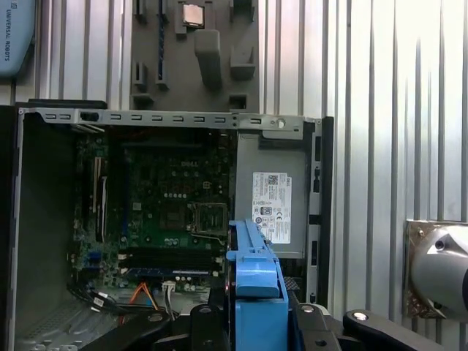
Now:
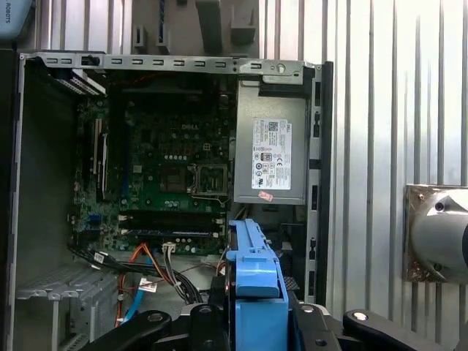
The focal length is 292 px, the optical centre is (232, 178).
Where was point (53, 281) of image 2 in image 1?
[52, 327]
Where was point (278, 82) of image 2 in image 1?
[278, 138]
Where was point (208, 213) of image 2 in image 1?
[208, 251]
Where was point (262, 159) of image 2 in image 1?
[262, 213]
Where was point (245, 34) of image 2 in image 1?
[245, 71]
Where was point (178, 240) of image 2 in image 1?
[177, 278]
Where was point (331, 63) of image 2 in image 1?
[331, 117]
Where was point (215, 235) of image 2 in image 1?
[215, 274]
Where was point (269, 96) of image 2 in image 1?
[269, 149]
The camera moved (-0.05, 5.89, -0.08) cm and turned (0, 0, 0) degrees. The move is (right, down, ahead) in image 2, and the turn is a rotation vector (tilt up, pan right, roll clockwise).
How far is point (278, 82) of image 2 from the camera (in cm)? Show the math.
Same point in image 1: (278, 138)
Lens distortion: small
Corrected for the turn = (278, 138) rotated by (0, 0, 0) degrees = (278, 138)
Shift in y = 138 - 82 = 56 px
Pixels from centre = 138 - 178 = -40 px
Depth = (focal length * move down - pixels from centre * move ahead) / shift = (292 * 5.89 - (-40) * (-0.08)) / 56 = (1719.88 - 3.2) / 56 = 1716.68 / 56 = 30.7 cm
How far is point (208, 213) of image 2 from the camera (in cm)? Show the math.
Same point in image 1: (208, 251)
Lens distortion: small
Corrected for the turn = (208, 251) rotated by (0, 0, 0) degrees = (208, 251)
Shift in y = 251 - 213 = 38 px
Pixels from centre = 251 - 178 = 73 px
Depth = (focal length * move down - pixels from centre * move ahead) / shift = (292 * 5.89 - 73 * (-0.08)) / 38 = (1719.88 - (-5.84)) / 38 = 1725.72 / 38 = 45.4 cm
